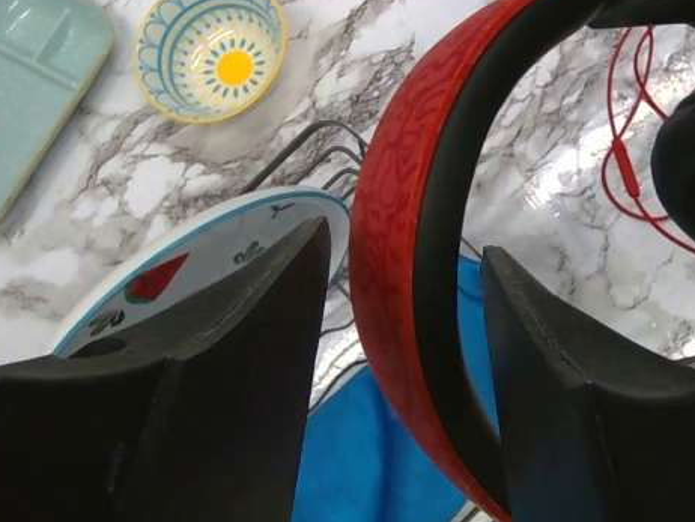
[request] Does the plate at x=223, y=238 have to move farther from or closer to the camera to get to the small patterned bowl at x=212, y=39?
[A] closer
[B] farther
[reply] B
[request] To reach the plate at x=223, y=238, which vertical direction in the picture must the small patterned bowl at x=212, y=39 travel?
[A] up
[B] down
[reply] B
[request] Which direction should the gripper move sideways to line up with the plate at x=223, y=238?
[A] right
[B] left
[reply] B
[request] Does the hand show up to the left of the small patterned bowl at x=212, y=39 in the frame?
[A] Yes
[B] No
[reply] B
